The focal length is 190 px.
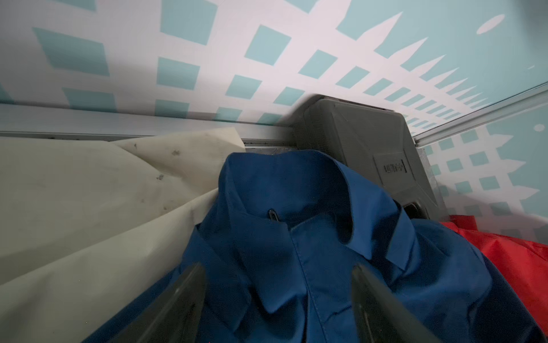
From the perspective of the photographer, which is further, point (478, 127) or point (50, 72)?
point (478, 127)

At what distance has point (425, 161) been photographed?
0.518 m

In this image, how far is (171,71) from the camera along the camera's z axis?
0.155 meters

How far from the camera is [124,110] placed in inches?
7.13

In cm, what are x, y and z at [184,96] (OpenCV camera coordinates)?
(-8.9, -6.3, 18.5)

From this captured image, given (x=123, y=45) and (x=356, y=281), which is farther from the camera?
(x=123, y=45)

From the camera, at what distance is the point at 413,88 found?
0.293 metres

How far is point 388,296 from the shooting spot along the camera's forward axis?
7.3 centimetres

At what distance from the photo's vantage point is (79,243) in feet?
0.378

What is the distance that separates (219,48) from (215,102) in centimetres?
6.5

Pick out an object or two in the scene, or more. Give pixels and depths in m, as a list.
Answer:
- black case (370, 154): 0.247 m

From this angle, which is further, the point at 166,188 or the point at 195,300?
the point at 166,188

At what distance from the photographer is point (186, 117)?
0.217 m

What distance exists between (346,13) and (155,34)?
0.139 meters

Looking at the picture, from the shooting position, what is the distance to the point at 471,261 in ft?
0.614

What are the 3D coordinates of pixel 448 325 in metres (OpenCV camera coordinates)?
(0.155, 0.135, 0.172)

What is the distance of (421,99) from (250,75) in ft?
1.050

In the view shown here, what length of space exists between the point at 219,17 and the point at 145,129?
0.390 feet
